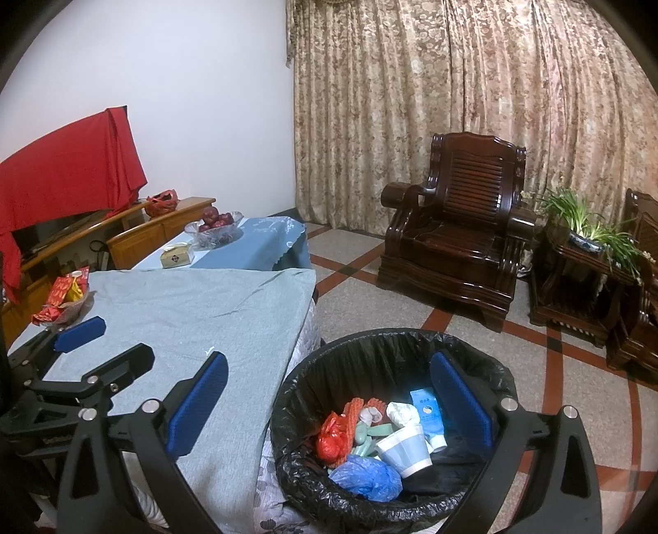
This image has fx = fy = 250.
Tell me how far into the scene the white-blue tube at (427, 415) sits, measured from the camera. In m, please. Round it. Roughly 0.39 meters
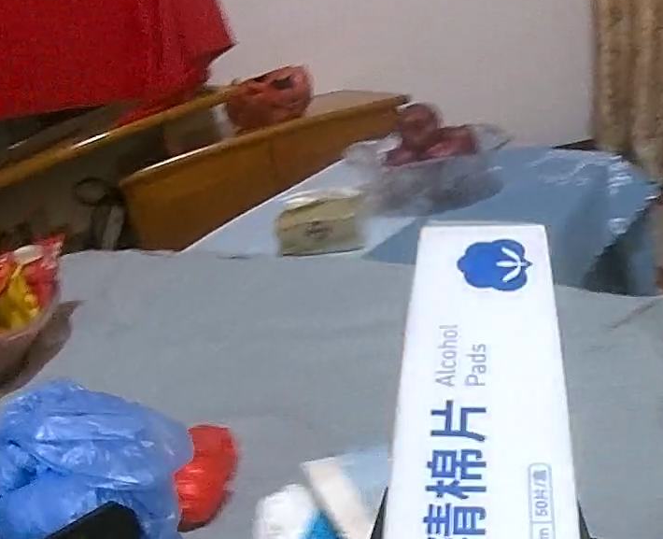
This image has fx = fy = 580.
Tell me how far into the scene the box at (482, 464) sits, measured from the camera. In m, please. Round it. Roughly 0.08 meters
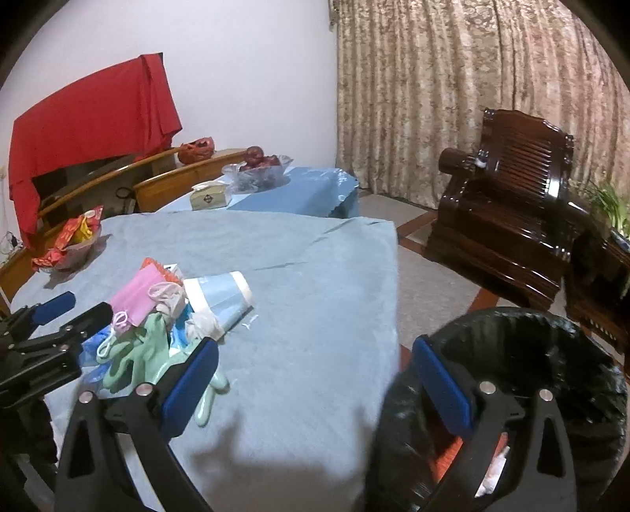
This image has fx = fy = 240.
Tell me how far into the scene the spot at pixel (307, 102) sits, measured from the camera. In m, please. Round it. Roughly 1.94 meters
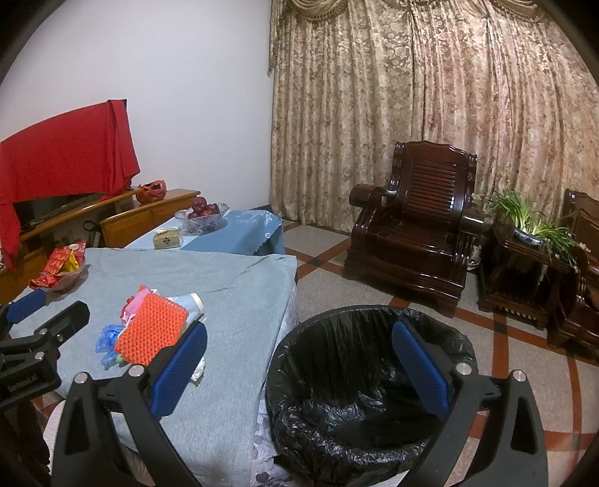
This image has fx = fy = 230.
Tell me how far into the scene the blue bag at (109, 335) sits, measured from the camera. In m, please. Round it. Roughly 0.33 meters
